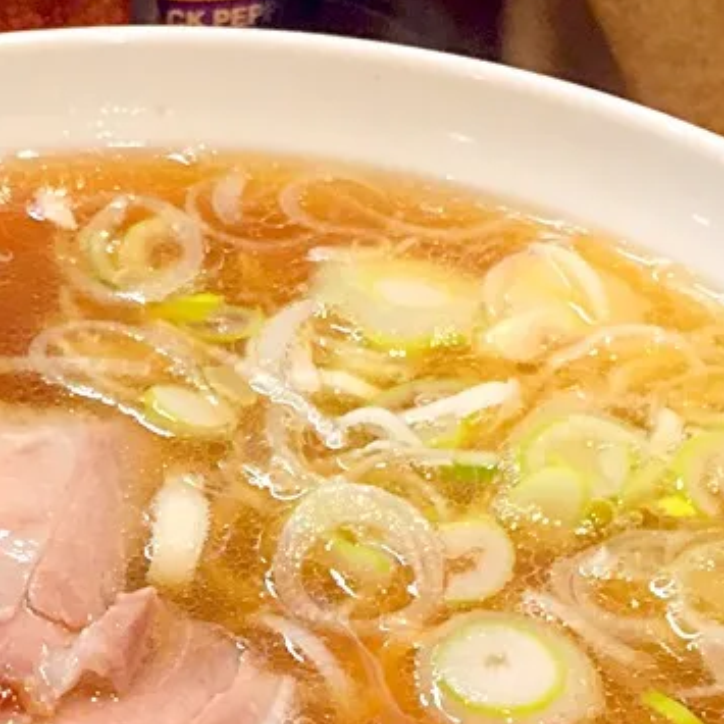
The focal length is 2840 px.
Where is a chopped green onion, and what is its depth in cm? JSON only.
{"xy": [508, 684], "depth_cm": 30.2}
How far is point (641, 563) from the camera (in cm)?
31.6
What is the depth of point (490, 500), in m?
0.325
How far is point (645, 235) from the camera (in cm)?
35.4
